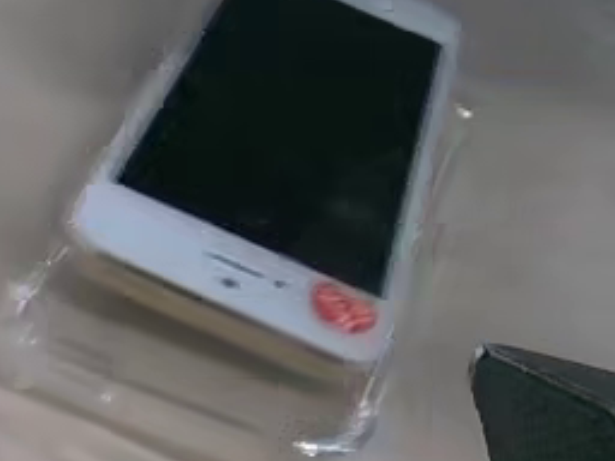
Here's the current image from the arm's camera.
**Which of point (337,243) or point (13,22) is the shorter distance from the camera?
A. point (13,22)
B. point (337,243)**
B

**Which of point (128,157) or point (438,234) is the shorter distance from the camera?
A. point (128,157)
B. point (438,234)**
A

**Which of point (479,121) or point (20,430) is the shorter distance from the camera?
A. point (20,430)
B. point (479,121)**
A

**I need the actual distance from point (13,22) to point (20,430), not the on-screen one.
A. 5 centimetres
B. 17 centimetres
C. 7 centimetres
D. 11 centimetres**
D

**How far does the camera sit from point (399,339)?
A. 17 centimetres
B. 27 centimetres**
A

